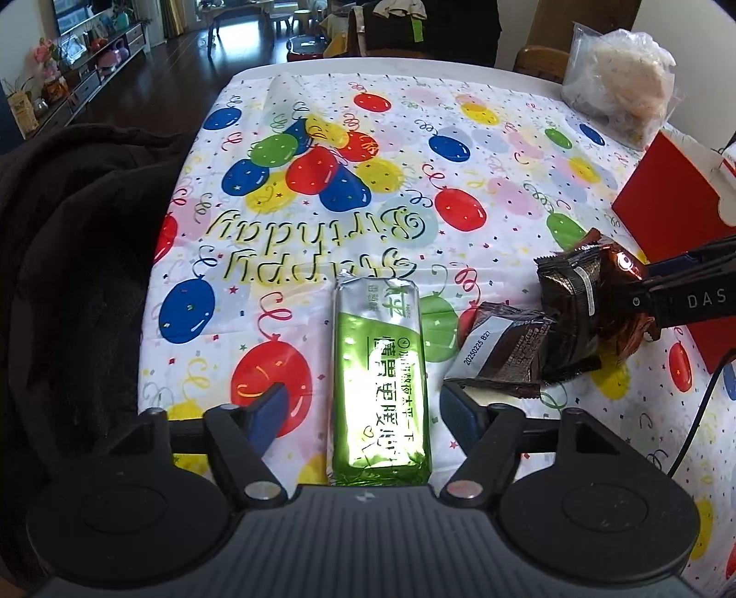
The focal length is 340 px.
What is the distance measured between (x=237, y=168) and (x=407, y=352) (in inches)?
8.32

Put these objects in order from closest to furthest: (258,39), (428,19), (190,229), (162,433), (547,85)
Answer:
(162,433)
(190,229)
(547,85)
(428,19)
(258,39)

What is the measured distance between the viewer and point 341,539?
0.155 ft

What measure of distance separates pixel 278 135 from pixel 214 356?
8.50 inches

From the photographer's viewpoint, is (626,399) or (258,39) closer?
(626,399)

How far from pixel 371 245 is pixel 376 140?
5.17 inches

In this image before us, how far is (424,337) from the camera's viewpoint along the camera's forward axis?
193 millimetres

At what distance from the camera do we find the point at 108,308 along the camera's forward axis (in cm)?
30.7

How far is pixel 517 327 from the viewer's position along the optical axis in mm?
153

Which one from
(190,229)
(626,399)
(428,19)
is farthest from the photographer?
(428,19)

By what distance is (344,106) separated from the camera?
326 millimetres

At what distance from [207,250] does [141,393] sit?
10.4 cm

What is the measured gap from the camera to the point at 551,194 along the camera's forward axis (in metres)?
0.276

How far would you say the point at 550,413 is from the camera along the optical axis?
0.567 feet

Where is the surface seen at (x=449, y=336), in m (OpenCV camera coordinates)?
(0.048, 0.017, 0.194)

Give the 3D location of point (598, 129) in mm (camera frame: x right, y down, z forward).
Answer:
(360, -274, 390)

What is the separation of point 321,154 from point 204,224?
0.358 ft

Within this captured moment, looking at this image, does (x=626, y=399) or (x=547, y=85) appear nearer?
(x=626, y=399)

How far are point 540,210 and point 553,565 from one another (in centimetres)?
28.5

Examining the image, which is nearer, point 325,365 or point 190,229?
point 325,365

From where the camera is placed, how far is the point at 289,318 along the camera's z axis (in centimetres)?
19.3

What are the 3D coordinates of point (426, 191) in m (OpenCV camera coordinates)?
(0.048, -0.091, 0.258)

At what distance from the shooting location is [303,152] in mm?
269
